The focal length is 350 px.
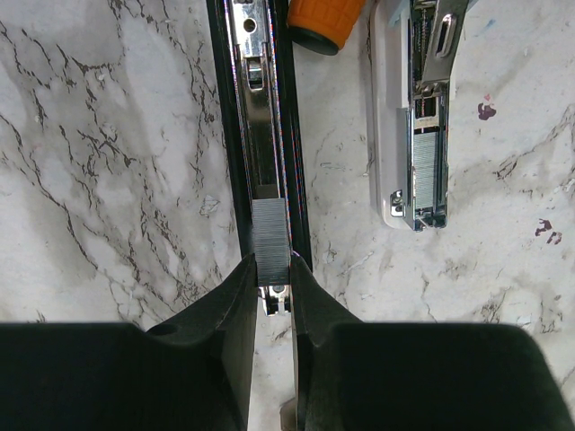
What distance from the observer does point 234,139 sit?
14.5 cm

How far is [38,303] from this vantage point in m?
0.191

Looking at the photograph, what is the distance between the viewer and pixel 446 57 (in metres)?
0.122

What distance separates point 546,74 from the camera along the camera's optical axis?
0.533 feet

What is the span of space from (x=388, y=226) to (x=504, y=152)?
68 mm

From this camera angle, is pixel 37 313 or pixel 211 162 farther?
pixel 37 313

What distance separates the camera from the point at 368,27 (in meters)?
0.149

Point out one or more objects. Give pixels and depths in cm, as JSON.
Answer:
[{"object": "short ribbed staple strip", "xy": [270, 232], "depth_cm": 13.7}, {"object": "stapler", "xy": [261, 108], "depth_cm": 13.3}]

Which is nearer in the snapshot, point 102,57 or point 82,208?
point 102,57

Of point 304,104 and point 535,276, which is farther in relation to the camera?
point 535,276

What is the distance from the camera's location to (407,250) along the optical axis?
0.639 ft

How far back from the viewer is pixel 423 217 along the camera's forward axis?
0.516ft

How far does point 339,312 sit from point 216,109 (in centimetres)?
11.0

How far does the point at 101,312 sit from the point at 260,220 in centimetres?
12.3

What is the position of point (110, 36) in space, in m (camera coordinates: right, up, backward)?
(-0.074, 0.076, -0.143)

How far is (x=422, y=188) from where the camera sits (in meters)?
0.153

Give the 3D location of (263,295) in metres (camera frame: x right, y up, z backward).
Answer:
(-0.012, -0.033, -0.152)

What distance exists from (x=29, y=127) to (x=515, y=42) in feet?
0.723
